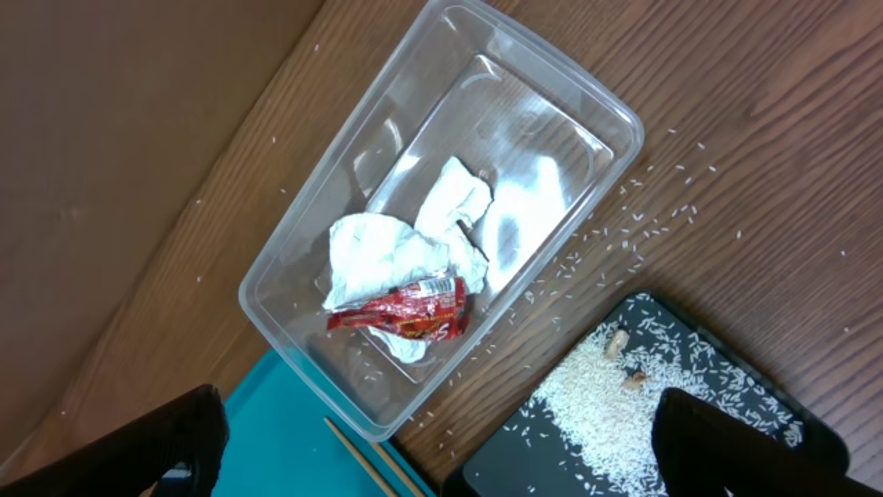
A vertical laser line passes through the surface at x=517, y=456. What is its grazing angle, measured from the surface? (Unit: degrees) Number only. 89
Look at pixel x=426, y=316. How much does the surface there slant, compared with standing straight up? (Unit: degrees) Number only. 81
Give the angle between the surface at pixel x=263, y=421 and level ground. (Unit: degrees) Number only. 0
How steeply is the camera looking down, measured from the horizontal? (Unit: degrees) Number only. 71
